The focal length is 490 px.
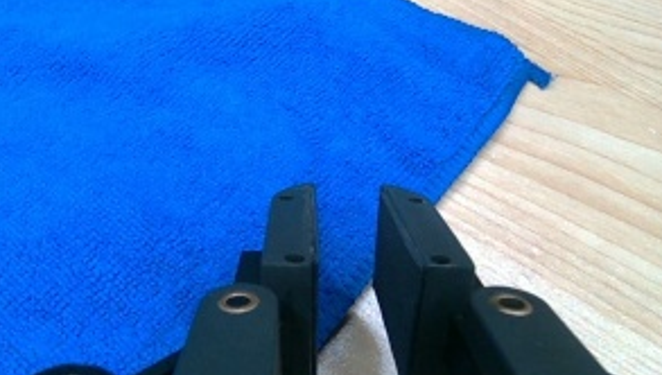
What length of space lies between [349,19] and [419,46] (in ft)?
0.092

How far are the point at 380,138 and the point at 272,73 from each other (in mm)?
44

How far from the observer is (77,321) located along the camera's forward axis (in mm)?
95

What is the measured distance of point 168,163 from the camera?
14.2 centimetres

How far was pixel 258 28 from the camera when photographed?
0.178 meters

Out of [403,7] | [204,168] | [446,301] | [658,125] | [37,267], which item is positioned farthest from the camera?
[403,7]

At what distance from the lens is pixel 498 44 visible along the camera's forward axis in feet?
0.583

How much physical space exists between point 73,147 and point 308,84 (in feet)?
0.247

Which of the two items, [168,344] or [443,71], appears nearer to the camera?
[168,344]

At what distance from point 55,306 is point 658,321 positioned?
0.142 meters

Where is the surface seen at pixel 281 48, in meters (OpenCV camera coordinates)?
(-0.017, -0.048, 0.172)

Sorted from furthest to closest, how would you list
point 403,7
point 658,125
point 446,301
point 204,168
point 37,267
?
point 403,7 → point 658,125 → point 204,168 → point 37,267 → point 446,301

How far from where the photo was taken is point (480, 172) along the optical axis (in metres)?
0.150

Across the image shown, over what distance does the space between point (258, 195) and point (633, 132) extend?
0.404 feet

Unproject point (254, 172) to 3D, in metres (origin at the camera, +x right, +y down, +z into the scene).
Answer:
(-0.022, -0.004, 0.142)

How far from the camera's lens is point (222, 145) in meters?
0.147

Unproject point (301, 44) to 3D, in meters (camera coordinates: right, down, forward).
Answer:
(-0.011, -0.050, 0.174)

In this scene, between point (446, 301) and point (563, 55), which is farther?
point (563, 55)

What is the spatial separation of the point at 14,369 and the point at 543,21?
0.203 metres

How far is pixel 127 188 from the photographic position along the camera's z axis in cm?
13.5

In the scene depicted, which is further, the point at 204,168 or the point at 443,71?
the point at 443,71

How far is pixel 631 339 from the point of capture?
12.2cm

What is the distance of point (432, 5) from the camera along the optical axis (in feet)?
0.647
